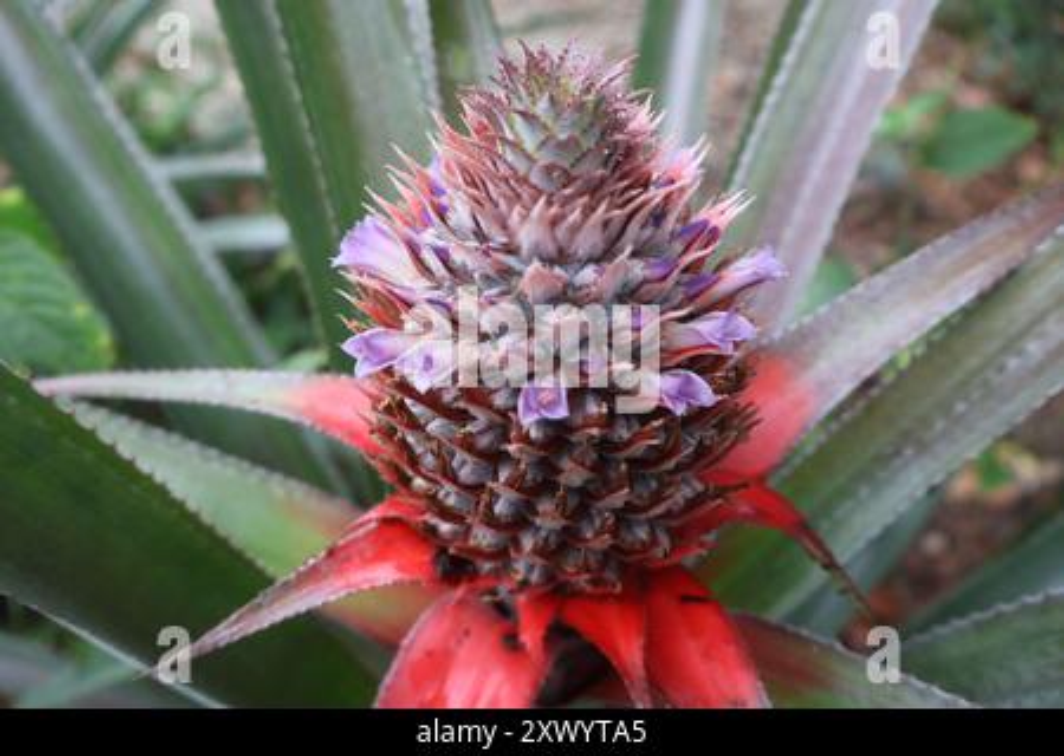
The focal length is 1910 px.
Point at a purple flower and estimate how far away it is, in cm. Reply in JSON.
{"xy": [710, 331], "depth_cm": 36.2}
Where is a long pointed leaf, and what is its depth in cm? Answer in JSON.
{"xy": [237, 393], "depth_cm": 41.5}
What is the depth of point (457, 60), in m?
0.471
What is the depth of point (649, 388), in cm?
36.0
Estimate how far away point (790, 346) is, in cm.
42.3
